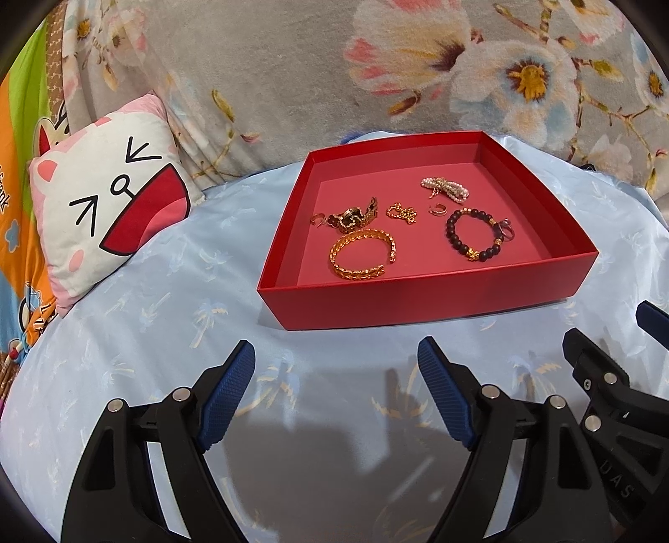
estimated depth of the spot at (275, 162)	16.4 inches.
the grey floral blanket located at (376, 63) camera depth	10.2 inches.
d_depth(the gold-and-black watch located at (353, 217), the shallow red box located at (431, 297))	4.0 inches.
the spot at (220, 294) range from camera	9.0 inches.
larger camera distance the spot at (146, 351) or the spot at (222, 64)	The spot at (222, 64).
